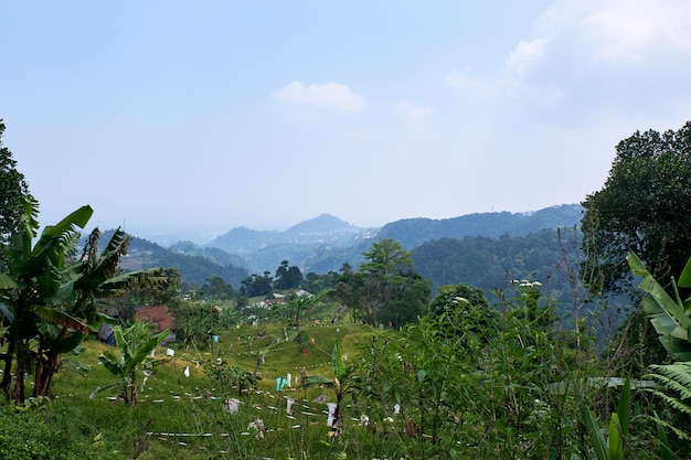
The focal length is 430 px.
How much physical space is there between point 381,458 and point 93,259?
6.23 meters

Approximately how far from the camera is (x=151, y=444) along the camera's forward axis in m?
6.39

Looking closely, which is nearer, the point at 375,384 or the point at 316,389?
the point at 375,384

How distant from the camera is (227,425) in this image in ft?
9.78

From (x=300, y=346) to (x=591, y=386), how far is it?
101 ft

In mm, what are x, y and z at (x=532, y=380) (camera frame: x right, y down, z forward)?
(1168, 937, 2684)

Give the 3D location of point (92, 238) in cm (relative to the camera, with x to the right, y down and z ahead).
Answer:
(-437, 15, 741)

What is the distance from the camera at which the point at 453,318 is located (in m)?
3.36

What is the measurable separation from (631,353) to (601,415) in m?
0.69

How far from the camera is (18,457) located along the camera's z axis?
440cm

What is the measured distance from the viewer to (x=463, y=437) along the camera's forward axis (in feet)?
9.39

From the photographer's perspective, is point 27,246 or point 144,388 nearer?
point 27,246

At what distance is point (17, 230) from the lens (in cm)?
1127

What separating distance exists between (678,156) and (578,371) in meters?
16.8

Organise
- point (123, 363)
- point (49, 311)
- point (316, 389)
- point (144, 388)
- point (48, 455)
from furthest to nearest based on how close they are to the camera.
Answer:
point (316, 389)
point (144, 388)
point (123, 363)
point (49, 311)
point (48, 455)

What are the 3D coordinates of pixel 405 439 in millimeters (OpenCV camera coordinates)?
(464, 1617, 3314)

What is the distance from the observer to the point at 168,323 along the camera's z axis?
119 ft

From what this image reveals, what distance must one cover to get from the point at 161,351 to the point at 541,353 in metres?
18.7

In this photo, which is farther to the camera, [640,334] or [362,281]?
[362,281]

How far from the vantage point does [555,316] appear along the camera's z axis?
2779mm

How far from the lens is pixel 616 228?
1448cm

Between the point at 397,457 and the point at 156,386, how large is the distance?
1010 cm

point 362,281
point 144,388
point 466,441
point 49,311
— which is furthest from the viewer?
point 362,281
